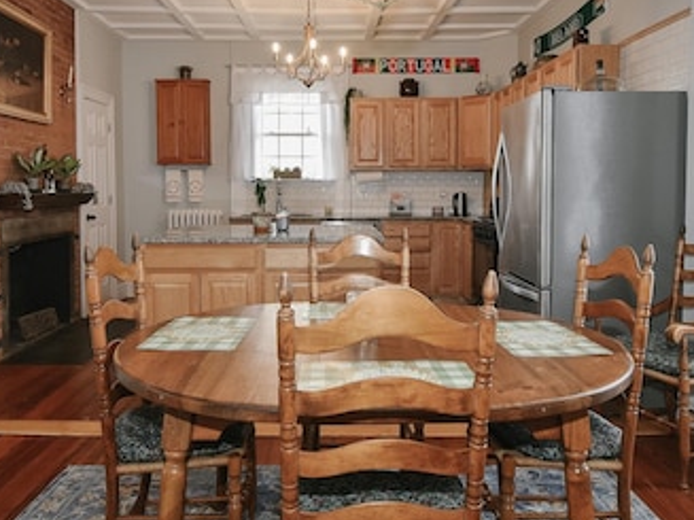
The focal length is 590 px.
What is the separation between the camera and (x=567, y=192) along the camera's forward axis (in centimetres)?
322

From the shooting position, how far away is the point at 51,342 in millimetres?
4808

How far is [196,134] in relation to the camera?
6.65 metres

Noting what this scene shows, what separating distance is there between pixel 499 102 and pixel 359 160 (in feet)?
5.42

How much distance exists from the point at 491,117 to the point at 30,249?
4.64 metres

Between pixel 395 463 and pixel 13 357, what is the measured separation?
413 cm

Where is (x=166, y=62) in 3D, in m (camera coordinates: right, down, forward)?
(-2.12, -2.33, 6.66)

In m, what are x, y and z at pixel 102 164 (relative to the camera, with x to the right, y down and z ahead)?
(-2.61, -1.04, 6.16)

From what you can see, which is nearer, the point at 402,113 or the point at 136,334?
the point at 136,334

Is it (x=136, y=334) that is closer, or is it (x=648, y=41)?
(x=136, y=334)

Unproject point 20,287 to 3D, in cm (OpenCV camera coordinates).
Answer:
(-257, 19, 462)

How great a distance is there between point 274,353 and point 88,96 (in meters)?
5.00

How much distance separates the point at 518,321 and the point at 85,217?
4.78 m

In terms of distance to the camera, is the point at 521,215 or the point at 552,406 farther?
the point at 521,215

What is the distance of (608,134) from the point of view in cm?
317

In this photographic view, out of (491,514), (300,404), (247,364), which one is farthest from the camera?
(491,514)

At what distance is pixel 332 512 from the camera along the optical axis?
122cm

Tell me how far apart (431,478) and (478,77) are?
19.6ft

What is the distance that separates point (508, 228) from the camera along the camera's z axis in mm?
3835

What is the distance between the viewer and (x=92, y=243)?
5.90 metres

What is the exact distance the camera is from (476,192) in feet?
22.6

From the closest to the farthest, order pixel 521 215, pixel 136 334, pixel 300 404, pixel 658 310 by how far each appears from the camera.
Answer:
1. pixel 300 404
2. pixel 136 334
3. pixel 658 310
4. pixel 521 215

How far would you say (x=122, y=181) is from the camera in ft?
22.0
